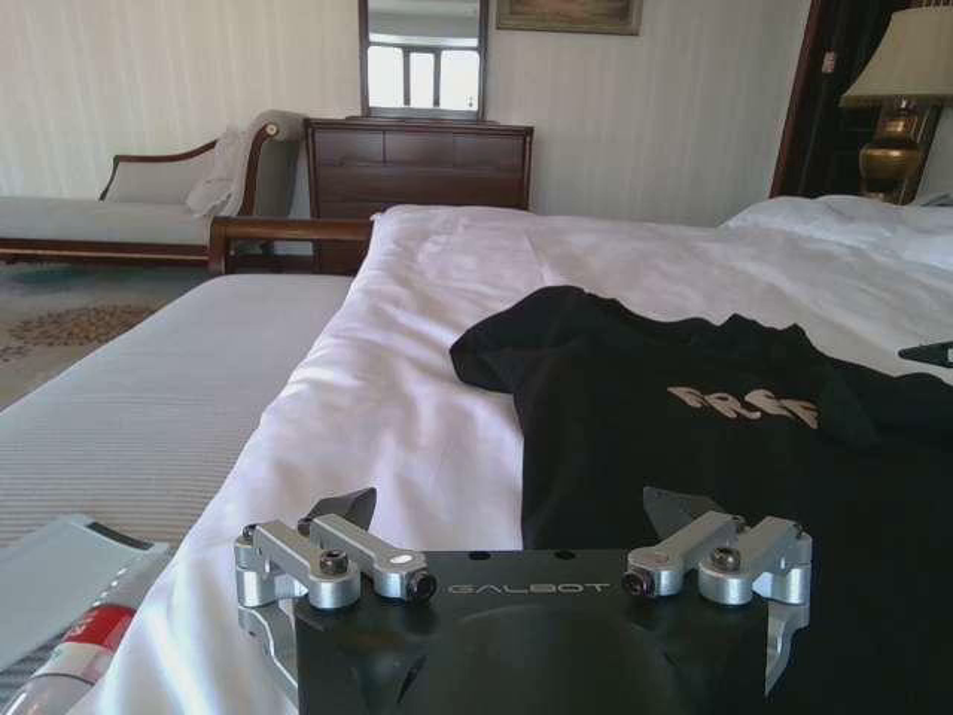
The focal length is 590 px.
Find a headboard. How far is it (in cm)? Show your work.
Pixel: (368, 164)
Edges: (308, 169), (529, 169)
Size in the image = 529 − 308 = 221 px
Actual size ≈ 113.2 cm
Depth = focal length × actual size ÷ size in the image = 590 × 113.2 ÷ 221 = 302.2 cm
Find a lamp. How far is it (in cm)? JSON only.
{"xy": [909, 70], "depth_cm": 212.7}
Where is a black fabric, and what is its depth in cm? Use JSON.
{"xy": [630, 401], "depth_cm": 46.5}
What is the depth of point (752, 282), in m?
0.962
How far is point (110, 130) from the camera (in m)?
3.326
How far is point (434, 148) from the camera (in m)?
2.982
